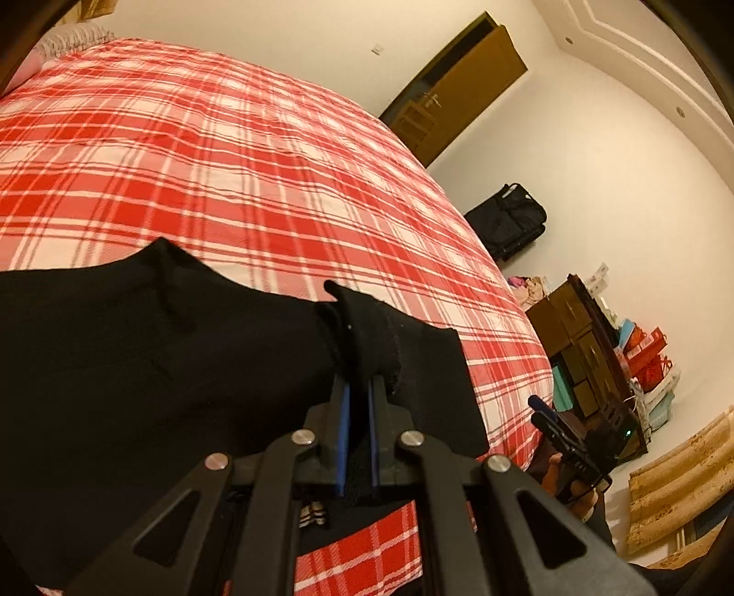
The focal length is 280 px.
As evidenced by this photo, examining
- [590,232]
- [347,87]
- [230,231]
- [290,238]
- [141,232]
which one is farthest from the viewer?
[347,87]

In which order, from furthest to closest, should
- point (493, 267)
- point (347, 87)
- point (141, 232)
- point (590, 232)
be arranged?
point (347, 87) > point (590, 232) > point (493, 267) > point (141, 232)

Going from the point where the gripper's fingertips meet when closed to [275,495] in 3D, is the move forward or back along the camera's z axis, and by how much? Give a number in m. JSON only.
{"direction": "back", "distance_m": 0.081}

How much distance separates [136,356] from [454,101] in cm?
281.6

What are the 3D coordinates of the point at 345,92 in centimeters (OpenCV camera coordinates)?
(-10.5, -179.7, 178.0)

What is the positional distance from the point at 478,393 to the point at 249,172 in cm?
43.6

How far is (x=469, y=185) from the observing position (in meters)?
2.419

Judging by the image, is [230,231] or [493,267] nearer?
[230,231]

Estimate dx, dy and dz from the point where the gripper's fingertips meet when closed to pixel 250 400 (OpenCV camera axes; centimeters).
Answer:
(-7.0, 2.3, 3.7)

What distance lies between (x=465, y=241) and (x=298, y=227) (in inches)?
22.04

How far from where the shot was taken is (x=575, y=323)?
1.234 metres

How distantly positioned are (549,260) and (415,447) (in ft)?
7.580

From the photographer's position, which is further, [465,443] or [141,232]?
[465,443]

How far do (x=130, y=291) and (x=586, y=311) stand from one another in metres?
1.768

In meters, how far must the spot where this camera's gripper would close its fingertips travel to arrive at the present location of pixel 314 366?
0.088

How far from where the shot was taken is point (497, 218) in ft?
6.673

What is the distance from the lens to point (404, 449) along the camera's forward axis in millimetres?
71

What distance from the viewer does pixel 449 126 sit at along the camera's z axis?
2.196m

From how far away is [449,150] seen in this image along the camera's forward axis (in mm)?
2604

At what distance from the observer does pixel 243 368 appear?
0.175 meters

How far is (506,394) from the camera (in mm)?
405

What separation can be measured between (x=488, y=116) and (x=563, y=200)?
1.324 m

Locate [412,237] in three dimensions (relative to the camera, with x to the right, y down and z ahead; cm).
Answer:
(10.1, -14.1, 50.7)

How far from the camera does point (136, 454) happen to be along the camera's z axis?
0.104 m

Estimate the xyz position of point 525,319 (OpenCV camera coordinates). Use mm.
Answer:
(481, 20, 709)

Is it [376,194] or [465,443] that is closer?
[465,443]

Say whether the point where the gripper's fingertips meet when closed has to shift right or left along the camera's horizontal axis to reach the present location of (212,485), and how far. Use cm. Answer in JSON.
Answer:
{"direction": "left", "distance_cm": 3.3}
